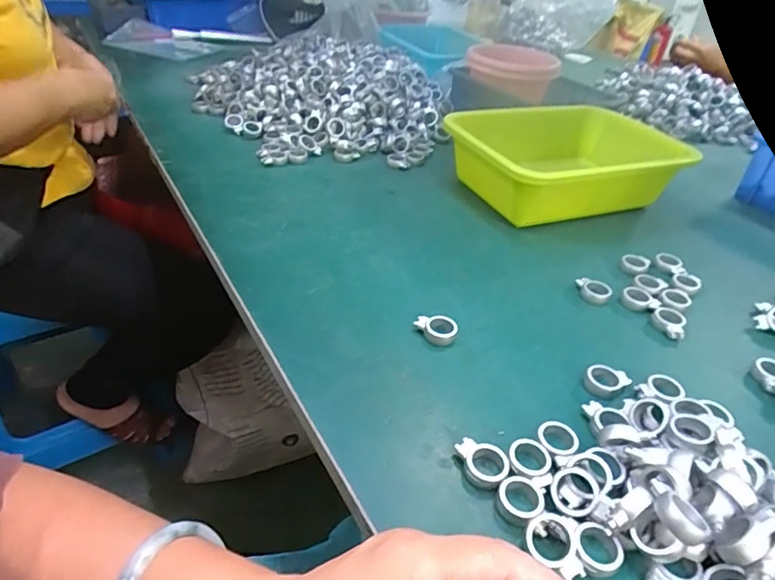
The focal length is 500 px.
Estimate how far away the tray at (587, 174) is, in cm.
61.2
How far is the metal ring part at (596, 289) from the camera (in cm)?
46.4
